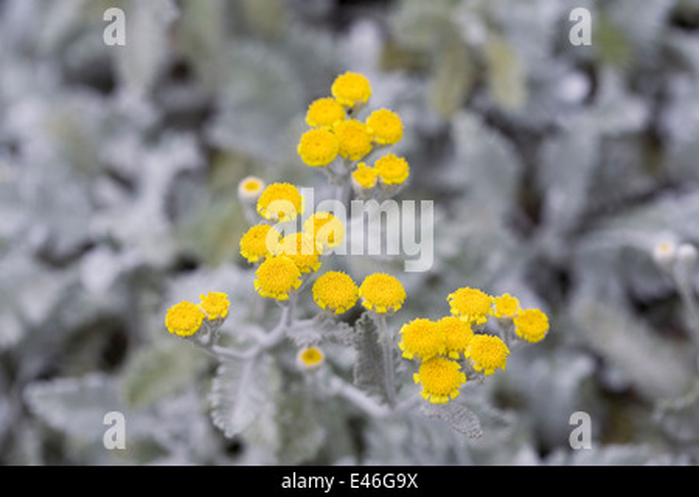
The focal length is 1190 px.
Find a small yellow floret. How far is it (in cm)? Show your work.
Pixel: (440, 379)
Endpoints: (413, 376), (465, 382)
Size in the image = √((465 - 413)² + (382 - 376)²) = 52 px
Real size ≈ 1.1 cm
Distance = focal length × real size / size in the image = 1190 × 1.1 / 52 = 25.2 cm
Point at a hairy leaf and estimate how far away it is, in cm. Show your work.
Pixel: (238, 395)
Endpoints: (224, 434), (252, 359)
Size in the image = √((252 - 224)² + (434 - 359)²) = 80 px
Real size ≈ 1.9 cm
Distance = focal length × real size / size in the image = 1190 × 1.9 / 80 = 28.3 cm
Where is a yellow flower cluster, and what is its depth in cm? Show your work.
Pixel: (465, 342)
Endpoints: (413, 375), (539, 309)
Size in the image = √((539 - 413)² + (375 - 309)²) = 142 px
Real size ≈ 3.0 cm
Distance = focal length × real size / size in the image = 1190 × 3.0 / 142 = 25.1 cm
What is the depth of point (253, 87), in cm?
42.2
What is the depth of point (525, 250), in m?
0.41
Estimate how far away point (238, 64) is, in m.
0.42
